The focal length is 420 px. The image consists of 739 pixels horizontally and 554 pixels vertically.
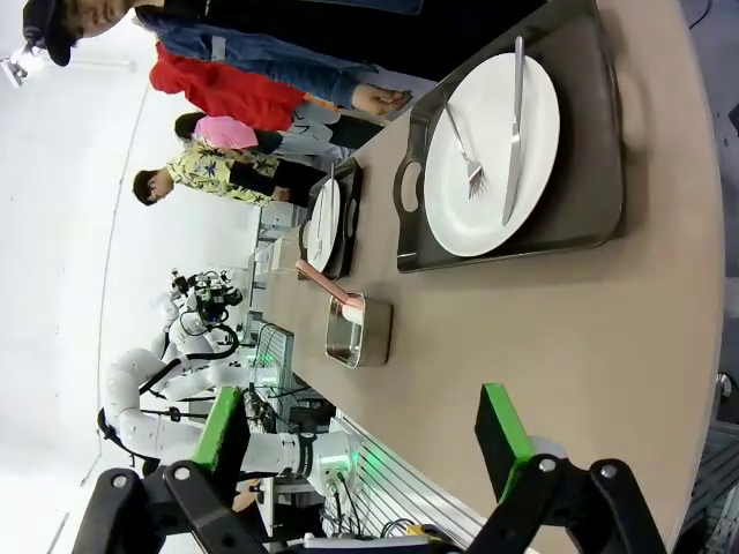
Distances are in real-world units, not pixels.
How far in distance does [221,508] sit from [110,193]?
187.18 inches

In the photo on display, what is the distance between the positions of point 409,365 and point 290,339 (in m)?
1.619

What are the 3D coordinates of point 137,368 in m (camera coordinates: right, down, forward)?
(-0.664, 0.242, 1.052)

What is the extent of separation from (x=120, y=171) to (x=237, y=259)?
5.498ft

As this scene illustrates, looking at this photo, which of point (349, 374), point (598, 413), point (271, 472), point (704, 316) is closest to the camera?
point (704, 316)

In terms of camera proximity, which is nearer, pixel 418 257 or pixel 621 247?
pixel 621 247

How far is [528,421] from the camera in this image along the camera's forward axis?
38.5cm

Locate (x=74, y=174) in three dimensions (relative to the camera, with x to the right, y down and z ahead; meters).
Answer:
(-3.185, -1.176, 3.600)

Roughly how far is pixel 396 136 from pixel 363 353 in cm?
41.3

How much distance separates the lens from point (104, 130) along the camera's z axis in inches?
145.49

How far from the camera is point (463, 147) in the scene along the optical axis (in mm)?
535

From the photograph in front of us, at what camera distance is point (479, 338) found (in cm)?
47.7

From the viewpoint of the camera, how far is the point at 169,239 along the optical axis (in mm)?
4184

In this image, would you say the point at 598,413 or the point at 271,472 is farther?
the point at 271,472

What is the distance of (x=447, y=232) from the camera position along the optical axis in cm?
53.8

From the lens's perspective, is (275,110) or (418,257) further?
(275,110)

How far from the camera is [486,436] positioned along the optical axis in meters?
0.135

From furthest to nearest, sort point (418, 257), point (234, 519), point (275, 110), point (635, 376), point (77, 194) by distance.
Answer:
point (77, 194) → point (275, 110) → point (418, 257) → point (635, 376) → point (234, 519)

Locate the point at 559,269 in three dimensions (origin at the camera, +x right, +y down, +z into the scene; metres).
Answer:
(0.184, -0.014, 0.379)

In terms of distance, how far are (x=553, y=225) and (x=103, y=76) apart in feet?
16.533

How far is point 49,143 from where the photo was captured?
3.399 meters

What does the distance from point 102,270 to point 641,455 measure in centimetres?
475.4

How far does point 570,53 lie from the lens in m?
0.370
